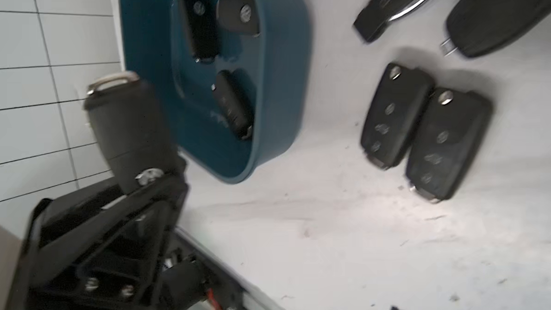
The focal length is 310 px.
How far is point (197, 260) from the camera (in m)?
0.470
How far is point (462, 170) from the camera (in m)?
0.182
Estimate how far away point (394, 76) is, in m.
0.197
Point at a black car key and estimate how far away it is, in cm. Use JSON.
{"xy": [404, 89], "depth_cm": 19.5}
